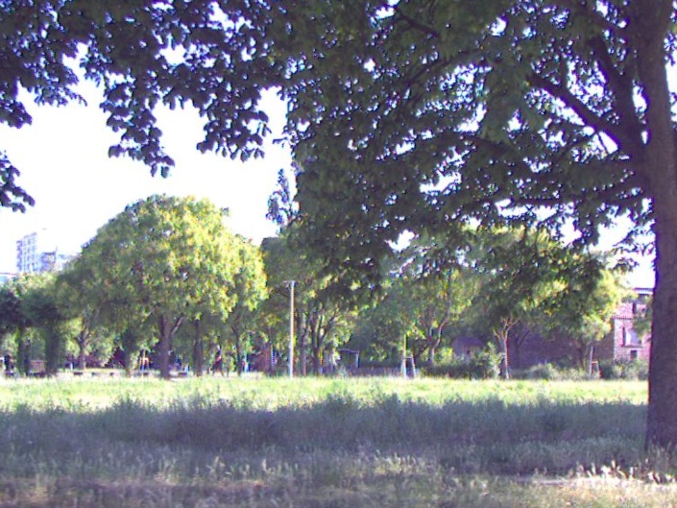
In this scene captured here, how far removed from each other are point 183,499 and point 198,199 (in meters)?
34.7

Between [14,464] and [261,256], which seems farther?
[261,256]

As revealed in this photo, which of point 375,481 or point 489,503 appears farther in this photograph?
point 375,481

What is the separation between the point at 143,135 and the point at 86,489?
3981mm

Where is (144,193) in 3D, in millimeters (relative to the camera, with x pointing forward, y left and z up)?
(41826, 8669, 2563)

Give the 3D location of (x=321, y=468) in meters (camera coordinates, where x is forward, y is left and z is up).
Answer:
(9.38, 0.18, -2.06)

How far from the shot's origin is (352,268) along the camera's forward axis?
14.5 metres

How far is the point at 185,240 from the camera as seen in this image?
3913 centimetres

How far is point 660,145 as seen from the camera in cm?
1261

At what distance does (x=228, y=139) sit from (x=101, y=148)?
1.34 meters

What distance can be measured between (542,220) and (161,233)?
24.3m

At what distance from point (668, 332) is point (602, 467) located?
2311mm

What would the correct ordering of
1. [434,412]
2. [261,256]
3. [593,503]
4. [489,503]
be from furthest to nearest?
[261,256], [434,412], [593,503], [489,503]

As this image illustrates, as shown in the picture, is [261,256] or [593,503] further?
[261,256]

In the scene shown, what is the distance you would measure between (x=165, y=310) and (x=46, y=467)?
3506cm

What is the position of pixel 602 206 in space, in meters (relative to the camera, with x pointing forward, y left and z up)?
(14.97, -3.92, 0.64)

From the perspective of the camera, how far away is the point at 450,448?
12.2 meters

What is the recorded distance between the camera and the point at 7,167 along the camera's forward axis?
9.94 m

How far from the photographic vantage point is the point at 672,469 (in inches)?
452

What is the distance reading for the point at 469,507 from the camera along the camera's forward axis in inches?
315

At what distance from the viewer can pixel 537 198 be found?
48.8 ft

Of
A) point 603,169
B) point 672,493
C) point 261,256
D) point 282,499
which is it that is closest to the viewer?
point 282,499

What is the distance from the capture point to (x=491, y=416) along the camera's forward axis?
18012mm
